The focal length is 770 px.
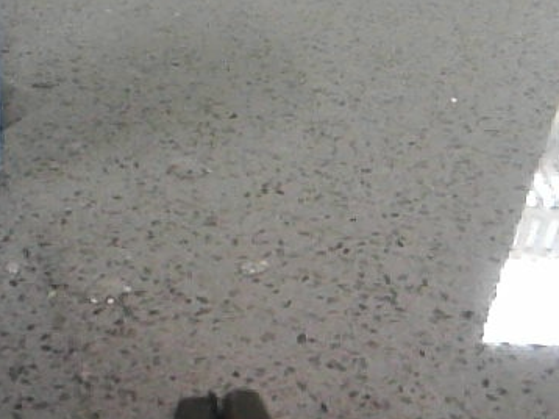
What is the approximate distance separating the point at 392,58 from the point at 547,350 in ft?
0.502

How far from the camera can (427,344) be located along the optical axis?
0.188m

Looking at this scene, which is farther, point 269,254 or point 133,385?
point 269,254

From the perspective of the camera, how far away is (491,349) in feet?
0.630

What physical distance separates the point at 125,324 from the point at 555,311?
111mm

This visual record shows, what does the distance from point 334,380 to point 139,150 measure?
105 millimetres

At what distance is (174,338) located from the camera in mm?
181

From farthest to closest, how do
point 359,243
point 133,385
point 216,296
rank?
point 359,243
point 216,296
point 133,385

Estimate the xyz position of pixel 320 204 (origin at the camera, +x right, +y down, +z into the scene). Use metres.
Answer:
(0.012, -0.002, 0.229)

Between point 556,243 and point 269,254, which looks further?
point 556,243

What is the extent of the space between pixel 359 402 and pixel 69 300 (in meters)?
0.074

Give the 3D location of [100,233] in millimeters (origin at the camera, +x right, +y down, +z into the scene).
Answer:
(-49, 7, 209)

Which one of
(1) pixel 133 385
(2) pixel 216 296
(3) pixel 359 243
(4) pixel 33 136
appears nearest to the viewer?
(1) pixel 133 385

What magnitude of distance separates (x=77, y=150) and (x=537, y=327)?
14.4 cm

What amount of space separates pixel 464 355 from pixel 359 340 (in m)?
0.025

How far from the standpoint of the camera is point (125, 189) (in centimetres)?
22.5

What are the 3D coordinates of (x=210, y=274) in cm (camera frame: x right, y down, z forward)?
(-1.8, 1.7, 20.0)

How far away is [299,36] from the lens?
32.4 centimetres

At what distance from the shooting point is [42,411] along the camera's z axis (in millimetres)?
163

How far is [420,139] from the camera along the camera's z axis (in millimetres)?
263

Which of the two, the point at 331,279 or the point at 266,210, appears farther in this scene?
the point at 266,210

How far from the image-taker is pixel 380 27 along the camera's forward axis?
1.108 feet

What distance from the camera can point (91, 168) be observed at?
0.233m
